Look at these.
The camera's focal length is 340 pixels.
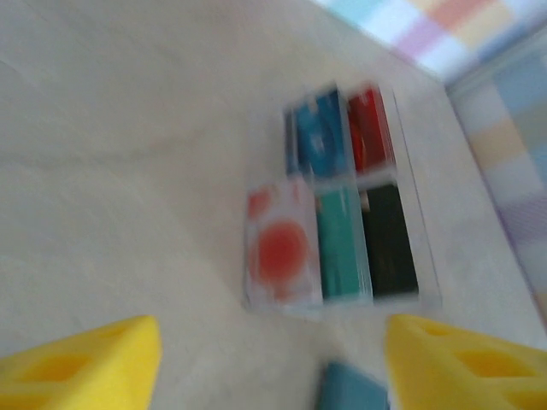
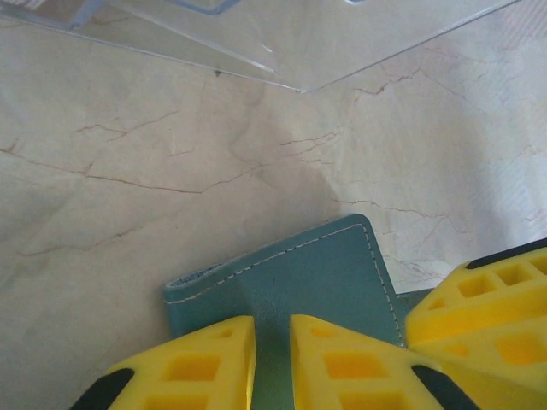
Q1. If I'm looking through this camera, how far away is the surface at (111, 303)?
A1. I'd estimate 8.1 centimeters.

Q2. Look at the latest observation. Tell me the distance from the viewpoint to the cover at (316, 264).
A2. Estimated at 11.1 centimeters.

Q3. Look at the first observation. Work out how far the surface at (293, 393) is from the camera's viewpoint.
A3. I'd estimate 24.7 centimeters.

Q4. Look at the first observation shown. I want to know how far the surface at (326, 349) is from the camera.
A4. Roughly 28.1 centimeters from the viewpoint.

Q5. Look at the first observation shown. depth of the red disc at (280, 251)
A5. I'd estimate 24.8 centimeters.

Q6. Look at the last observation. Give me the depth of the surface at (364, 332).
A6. I'd say 12.2 centimeters.

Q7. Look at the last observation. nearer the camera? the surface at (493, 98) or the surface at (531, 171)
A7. The surface at (493, 98) is closer.

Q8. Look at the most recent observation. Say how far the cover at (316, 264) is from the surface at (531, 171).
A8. They're about 32.8 centimeters apart.

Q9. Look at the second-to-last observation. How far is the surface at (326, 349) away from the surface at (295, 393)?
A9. roughly 4.8 centimeters

